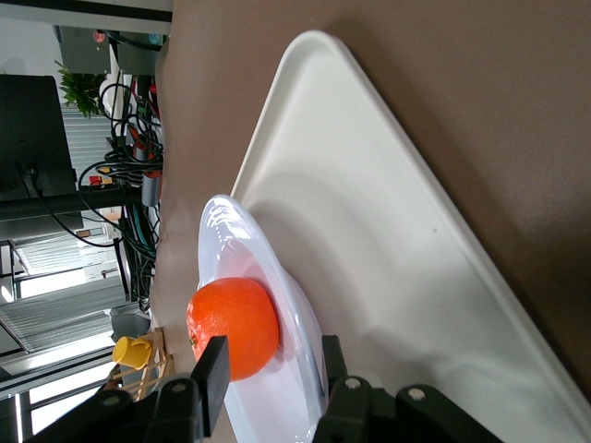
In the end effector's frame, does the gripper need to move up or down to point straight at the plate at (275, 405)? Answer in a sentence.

For pointing at the plate at (275, 405), the required vertical shift in gripper coordinates is down.

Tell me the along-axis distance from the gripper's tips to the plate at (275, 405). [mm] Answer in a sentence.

Measured along the approach axis, the fingertips are short of the plate at (275, 405) by 91 mm.

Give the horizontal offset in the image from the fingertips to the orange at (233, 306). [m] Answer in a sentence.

For the fingers to line up with the orange at (233, 306), the hand should shift 0.028 m to the left.

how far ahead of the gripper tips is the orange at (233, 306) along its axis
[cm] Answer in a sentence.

Looking down the gripper's axis, the fingertips are behind the orange at (233, 306) by 5.4 cm.

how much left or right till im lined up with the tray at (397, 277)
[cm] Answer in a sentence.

The arm's lateral step to align the jaws with the tray at (397, 277) is 5.4 cm to the right.

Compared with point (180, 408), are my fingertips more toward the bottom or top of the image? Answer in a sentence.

The fingertips are nearer the top of the image than point (180, 408).

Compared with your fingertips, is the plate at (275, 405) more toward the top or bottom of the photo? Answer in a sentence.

The plate at (275, 405) is closer to the bottom edge than the fingertips.

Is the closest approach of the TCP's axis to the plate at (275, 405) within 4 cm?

no

